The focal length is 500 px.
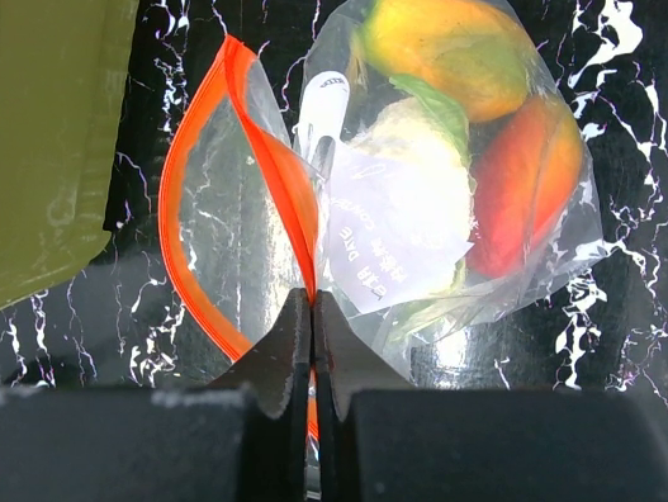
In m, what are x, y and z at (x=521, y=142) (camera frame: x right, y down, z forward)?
(0.099, -0.058, 0.265)

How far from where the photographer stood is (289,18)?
0.35 meters

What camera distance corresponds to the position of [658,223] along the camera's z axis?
12.71 inches

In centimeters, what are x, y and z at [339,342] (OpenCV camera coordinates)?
(0.1, 1.8, 10.1)

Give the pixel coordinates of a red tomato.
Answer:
(530, 186)

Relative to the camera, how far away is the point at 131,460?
0.101ft

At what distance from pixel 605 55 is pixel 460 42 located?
11.2 centimetres

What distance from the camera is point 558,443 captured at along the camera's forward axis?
0.03 m

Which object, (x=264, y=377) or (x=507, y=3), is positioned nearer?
(x=264, y=377)

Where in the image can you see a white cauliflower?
(417, 136)

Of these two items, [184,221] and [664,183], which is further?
[184,221]

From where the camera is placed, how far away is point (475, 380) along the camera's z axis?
37.6cm

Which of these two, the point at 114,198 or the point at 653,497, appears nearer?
the point at 653,497

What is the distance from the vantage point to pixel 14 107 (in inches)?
10.62

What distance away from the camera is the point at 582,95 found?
317mm

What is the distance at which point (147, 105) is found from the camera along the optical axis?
392 mm

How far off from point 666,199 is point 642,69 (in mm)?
83

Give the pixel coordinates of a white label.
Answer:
[396, 223]

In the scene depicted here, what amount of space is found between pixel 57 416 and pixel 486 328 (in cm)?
36.0

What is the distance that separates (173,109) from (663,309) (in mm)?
382
